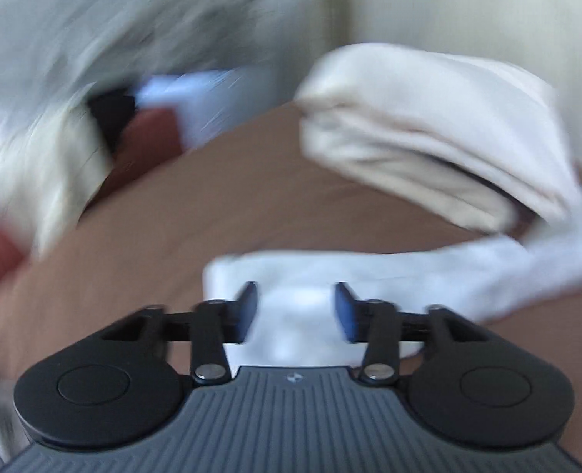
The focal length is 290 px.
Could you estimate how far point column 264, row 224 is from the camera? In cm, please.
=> 30.8cm
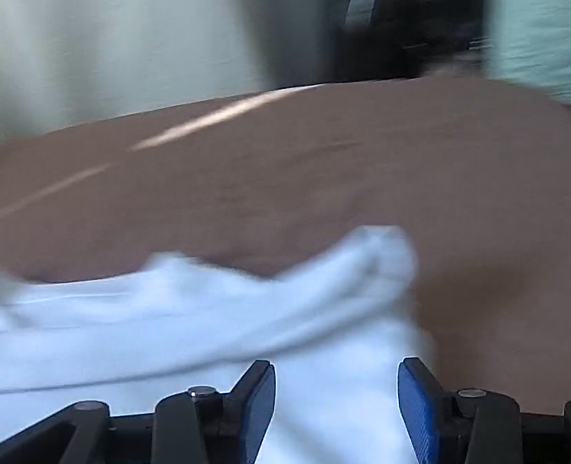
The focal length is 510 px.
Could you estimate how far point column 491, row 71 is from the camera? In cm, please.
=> 95.9cm
